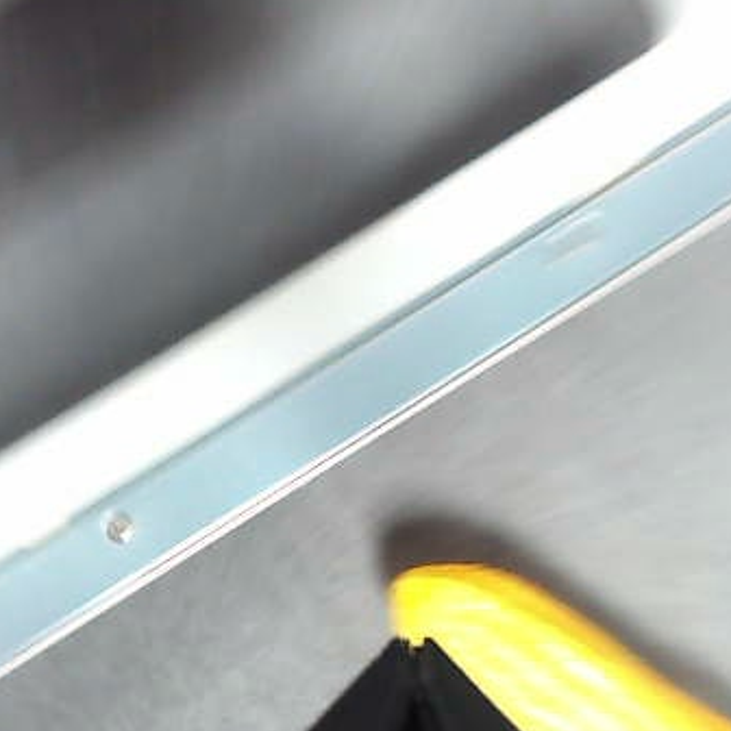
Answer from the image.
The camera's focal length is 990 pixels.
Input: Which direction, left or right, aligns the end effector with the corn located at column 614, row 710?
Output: right
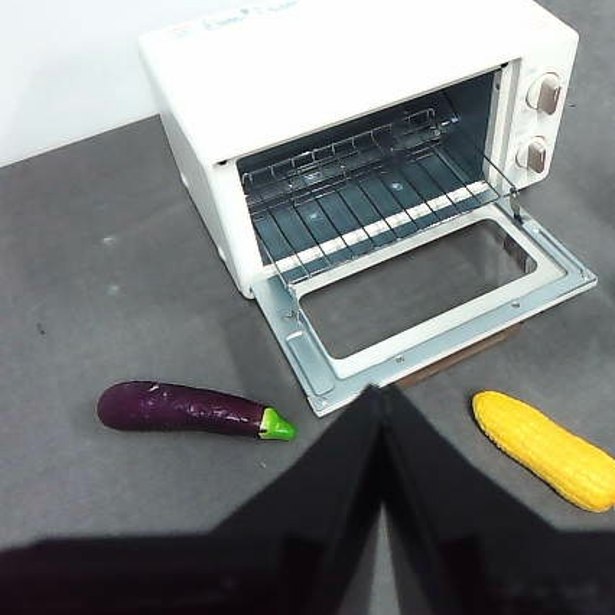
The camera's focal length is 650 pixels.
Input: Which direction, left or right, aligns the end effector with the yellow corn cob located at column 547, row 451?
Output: right
